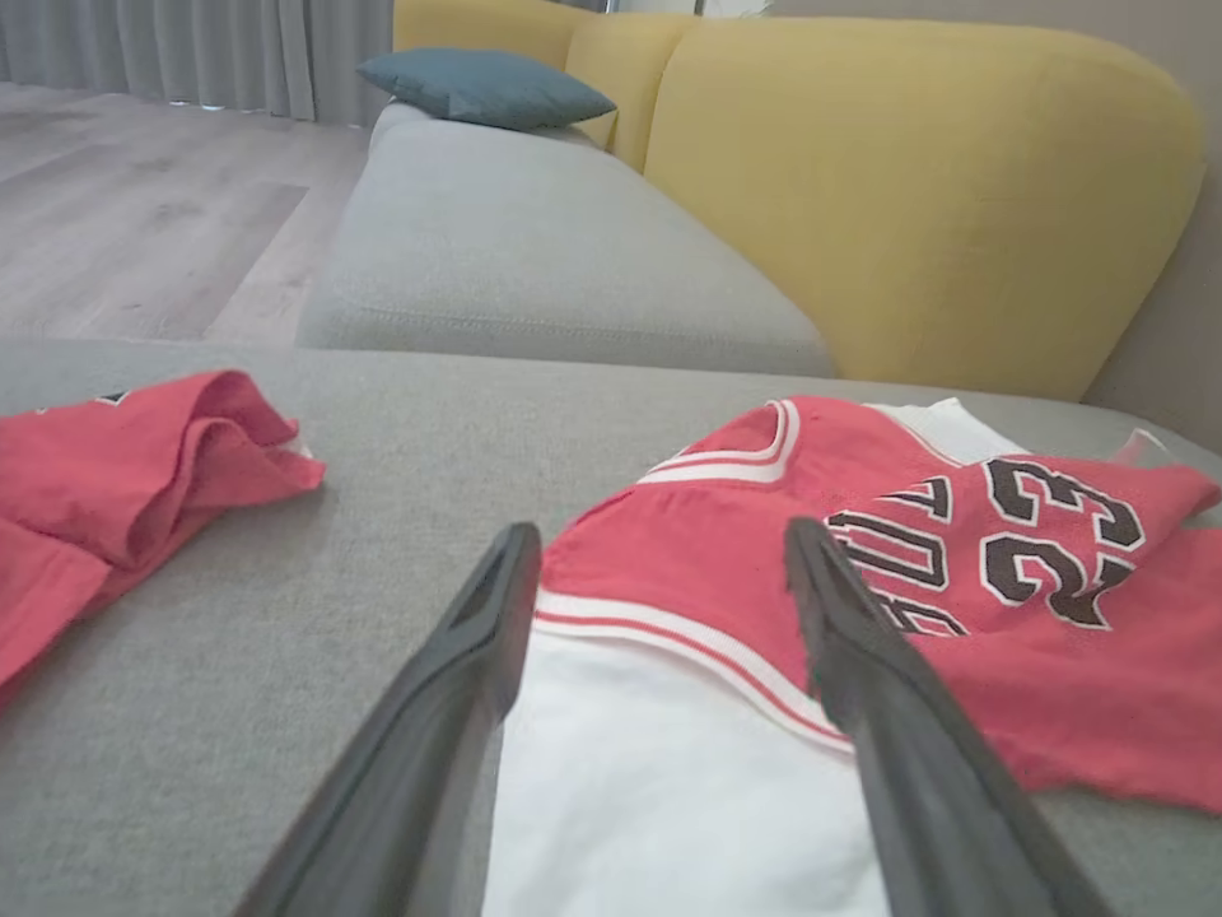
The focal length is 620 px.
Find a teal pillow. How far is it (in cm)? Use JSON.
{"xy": [488, 87], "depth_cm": 142.2}
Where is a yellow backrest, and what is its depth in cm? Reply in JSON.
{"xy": [924, 192], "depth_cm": 64.4}
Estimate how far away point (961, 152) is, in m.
0.604
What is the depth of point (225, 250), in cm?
142.8
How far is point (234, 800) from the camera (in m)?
0.162
